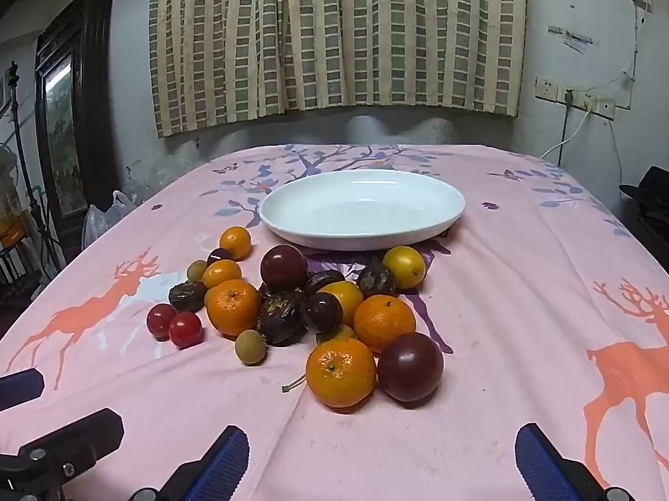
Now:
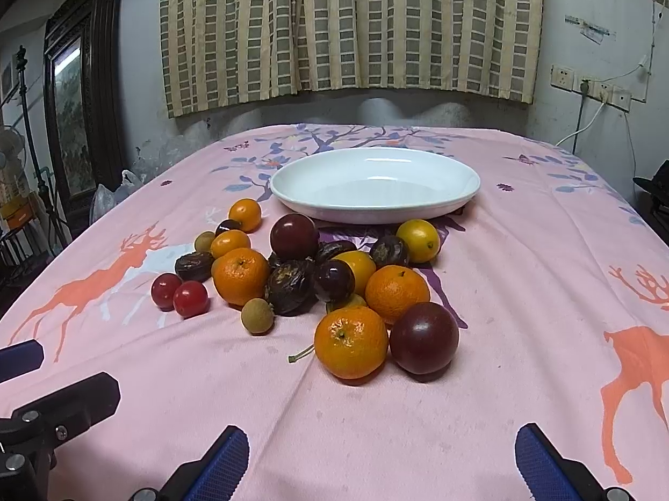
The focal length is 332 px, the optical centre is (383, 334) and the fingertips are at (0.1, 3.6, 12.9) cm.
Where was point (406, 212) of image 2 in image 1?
[392, 238]
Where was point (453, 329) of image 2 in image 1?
[438, 357]
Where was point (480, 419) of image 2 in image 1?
[465, 442]
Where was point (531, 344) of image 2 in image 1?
[515, 366]
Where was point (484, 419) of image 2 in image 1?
[469, 441]
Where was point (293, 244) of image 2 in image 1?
[283, 275]
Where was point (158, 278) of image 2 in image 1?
[152, 309]
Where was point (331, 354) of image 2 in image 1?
[322, 385]
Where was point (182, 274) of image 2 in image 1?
[176, 304]
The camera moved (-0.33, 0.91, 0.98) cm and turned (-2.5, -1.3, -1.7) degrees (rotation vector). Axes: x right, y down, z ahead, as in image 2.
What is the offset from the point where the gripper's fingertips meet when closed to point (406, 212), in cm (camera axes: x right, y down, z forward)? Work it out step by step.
In image 1: (392, 238)
Lens distortion: too large to triangulate
Estimated depth ≈ 29.3 cm
Right of the camera ≈ 2.2 cm
Down from the camera ≈ -11.4 cm
Offset = (right, down, depth) - fingertips = (2.2, -11.4, 29.3) - (0.1, 3.6, 12.9) = (2.1, -15.0, 16.4) cm
Between the fingers? no
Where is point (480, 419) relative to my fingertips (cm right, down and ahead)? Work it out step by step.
In image 1: (465, 442)
Lens distortion: small
With the camera's turn undone = (465, 442) rotated by (2.5, 1.3, 1.7) degrees = (469, 429)
Shift in x = 469 - 480 = -11 px
Pixels from centre = 469 - 383 = 86 px
Depth = (focal length * move right - pixels from centre * move ahead) / shift = (332 * (-0.33) - 86 * 0.98) / (-11) = (-109.56 - 84.28) / (-11) = -193.84 / (-11) = 17.6 cm
Right of the camera ≈ 5.5 cm
Down from the camera ≈ 4.7 cm
Offset = (right, down, depth) - fingertips = (5.5, 4.7, 17.6) - (0.1, 3.6, 12.9) = (5.4, 1.1, 4.7) cm
Between the fingers? no
